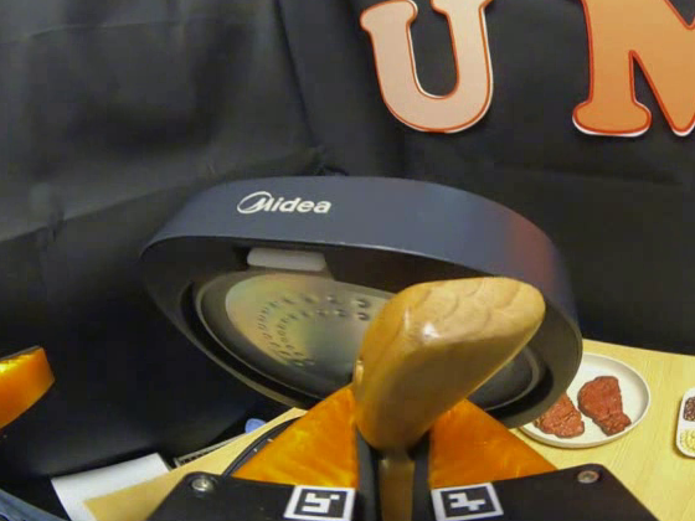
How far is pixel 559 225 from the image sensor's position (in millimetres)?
606

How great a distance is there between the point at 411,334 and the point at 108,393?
837 millimetres

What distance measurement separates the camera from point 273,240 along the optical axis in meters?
0.119

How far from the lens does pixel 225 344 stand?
241 mm

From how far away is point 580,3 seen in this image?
38.9 cm

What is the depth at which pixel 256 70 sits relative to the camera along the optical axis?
33.52 inches

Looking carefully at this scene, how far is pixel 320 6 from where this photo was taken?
29.97 inches

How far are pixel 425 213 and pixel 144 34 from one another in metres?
0.893

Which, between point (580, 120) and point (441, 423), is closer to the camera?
point (441, 423)

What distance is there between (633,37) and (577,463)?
65.3 cm

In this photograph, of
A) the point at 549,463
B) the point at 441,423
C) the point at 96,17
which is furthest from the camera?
the point at 96,17

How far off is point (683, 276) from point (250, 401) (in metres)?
1.012

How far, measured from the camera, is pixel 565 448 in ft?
1.301

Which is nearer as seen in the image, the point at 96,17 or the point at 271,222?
the point at 271,222

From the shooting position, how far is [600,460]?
35.7 cm

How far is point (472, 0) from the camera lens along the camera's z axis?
51.1 cm

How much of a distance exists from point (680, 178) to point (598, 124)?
162 millimetres

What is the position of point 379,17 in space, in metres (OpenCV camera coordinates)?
(0.053, -0.553, 0.664)

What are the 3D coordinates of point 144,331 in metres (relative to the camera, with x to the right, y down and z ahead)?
(-0.441, 0.190, 0.776)

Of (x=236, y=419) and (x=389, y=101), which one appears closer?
(x=389, y=101)

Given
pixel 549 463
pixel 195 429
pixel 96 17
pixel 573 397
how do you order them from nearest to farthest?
pixel 549 463 < pixel 573 397 < pixel 96 17 < pixel 195 429

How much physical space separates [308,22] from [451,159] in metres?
0.533

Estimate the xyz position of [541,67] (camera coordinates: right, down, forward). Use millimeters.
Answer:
(301, -334, 496)
